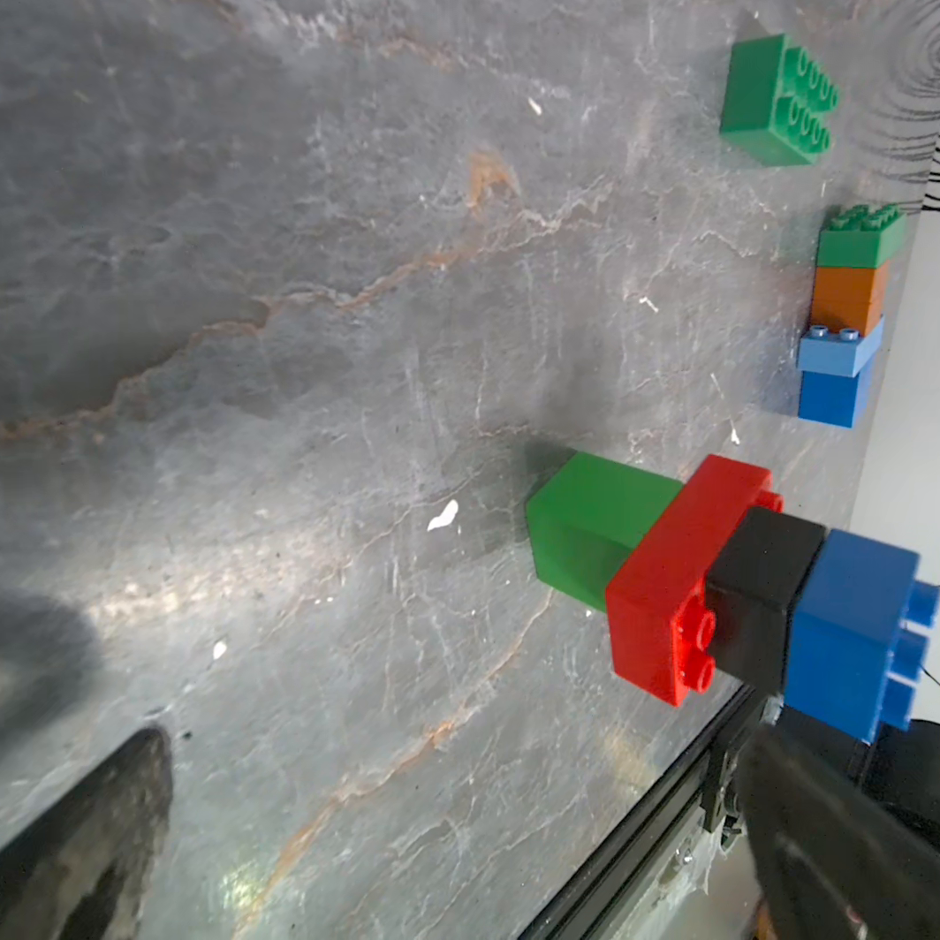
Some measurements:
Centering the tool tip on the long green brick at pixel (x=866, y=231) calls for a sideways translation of 23.8 cm right.
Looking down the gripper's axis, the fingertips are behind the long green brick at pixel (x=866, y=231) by 28.5 cm.
